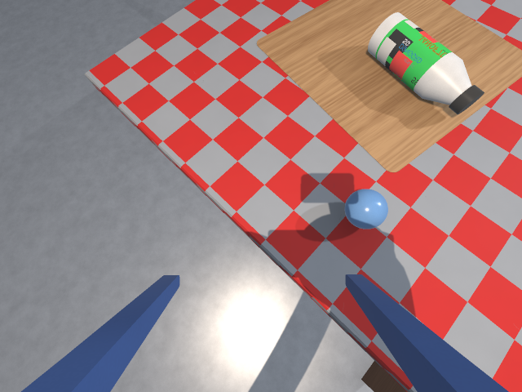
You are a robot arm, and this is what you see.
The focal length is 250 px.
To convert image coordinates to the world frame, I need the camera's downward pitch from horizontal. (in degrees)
69 degrees

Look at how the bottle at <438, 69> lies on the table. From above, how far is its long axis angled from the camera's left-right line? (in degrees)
57 degrees

